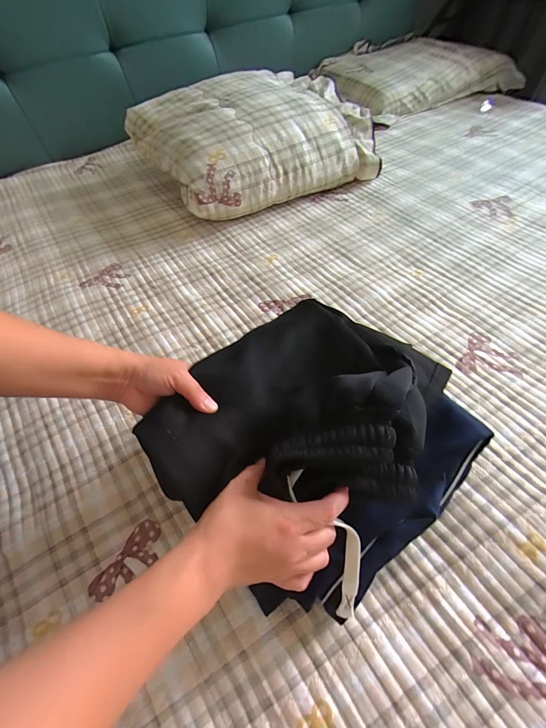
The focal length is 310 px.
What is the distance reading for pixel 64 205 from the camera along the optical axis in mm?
822

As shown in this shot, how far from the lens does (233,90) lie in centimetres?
70.6

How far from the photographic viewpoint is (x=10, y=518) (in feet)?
1.329

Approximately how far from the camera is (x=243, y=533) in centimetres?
22.9

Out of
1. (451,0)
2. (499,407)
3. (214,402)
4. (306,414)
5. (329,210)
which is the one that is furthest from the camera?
(451,0)

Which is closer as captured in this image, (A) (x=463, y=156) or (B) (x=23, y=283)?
(B) (x=23, y=283)

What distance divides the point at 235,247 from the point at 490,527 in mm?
661

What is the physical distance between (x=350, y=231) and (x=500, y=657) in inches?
27.99

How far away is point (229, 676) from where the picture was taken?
0.305m

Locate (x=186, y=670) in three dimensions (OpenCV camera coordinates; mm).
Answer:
(-87, 309, 311)

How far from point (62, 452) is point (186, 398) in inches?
10.75

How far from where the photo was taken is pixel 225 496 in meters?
0.250

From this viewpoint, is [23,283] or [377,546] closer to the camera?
[377,546]

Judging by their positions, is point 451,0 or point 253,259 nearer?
point 253,259

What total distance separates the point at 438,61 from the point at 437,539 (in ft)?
4.707

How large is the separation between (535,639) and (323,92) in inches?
41.90

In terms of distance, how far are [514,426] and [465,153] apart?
84.2 centimetres

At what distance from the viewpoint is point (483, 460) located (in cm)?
39.6

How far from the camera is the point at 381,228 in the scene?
0.703m

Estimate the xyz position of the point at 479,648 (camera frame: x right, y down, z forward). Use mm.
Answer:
(205, 282, 305)

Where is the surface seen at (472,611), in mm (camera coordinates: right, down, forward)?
(209, 260, 323)

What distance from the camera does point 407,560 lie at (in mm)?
351

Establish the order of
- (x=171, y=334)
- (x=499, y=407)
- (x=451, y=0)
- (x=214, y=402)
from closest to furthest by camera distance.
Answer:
(x=214, y=402) → (x=499, y=407) → (x=171, y=334) → (x=451, y=0)
